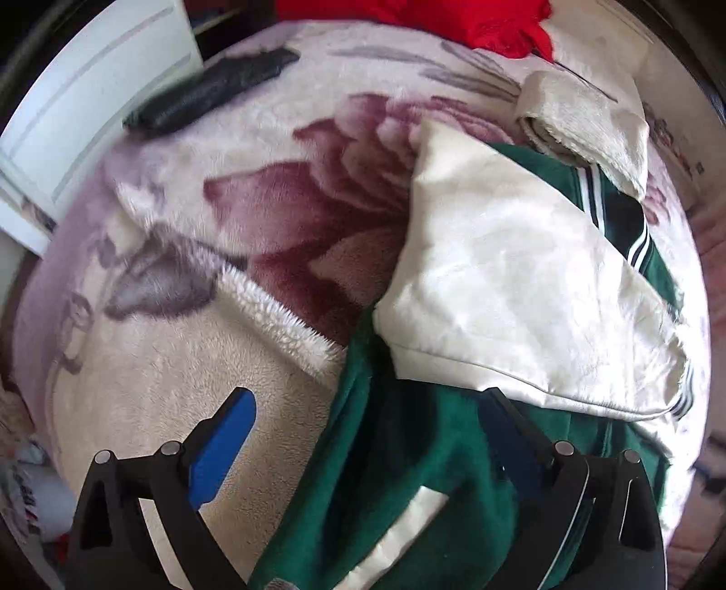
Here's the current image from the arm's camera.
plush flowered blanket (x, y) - x=226, y=253
